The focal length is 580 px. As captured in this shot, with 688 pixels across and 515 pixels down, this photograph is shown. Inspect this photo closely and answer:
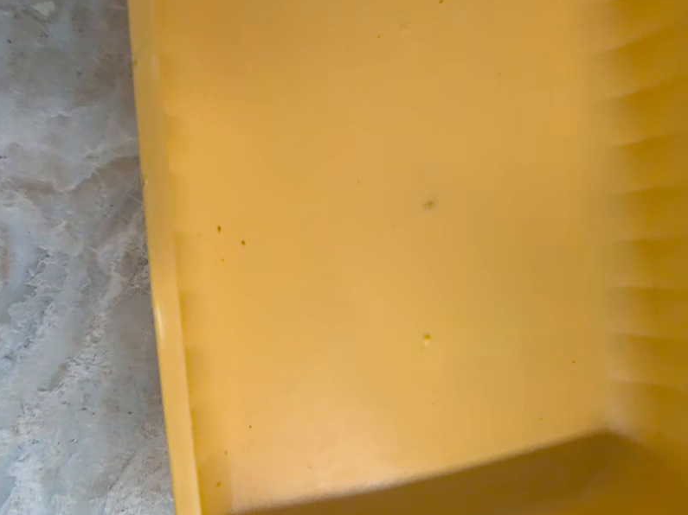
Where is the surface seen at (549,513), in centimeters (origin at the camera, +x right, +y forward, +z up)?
(9.7, 30.0, -11.6)

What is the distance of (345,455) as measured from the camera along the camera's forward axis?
0.858ft

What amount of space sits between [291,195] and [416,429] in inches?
4.55

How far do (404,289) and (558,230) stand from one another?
8.7 centimetres

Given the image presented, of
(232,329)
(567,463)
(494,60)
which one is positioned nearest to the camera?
(232,329)

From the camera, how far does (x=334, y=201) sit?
25.7 cm

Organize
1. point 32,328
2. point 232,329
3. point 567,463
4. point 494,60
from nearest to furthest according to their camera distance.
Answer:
point 32,328, point 232,329, point 494,60, point 567,463

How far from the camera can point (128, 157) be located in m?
0.225

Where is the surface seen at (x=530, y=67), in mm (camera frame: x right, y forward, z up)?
(87, 295, 86)

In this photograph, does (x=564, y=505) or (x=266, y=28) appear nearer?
(x=266, y=28)

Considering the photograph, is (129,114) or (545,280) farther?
(545,280)

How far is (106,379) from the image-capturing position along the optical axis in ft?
0.731

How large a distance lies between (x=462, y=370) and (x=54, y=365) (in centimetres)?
18.1

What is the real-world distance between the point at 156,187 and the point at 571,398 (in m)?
0.234

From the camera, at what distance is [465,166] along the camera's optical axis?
11.10 inches

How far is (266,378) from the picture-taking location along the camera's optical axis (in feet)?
0.811

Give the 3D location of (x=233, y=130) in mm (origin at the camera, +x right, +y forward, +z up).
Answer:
(-47, 240, 50)

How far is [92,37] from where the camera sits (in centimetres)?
21.9

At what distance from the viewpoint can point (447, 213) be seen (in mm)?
279

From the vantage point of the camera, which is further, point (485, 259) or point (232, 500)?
point (485, 259)

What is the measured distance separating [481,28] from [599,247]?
117 millimetres

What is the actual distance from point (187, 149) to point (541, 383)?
199mm

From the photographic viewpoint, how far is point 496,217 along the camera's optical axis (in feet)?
0.947
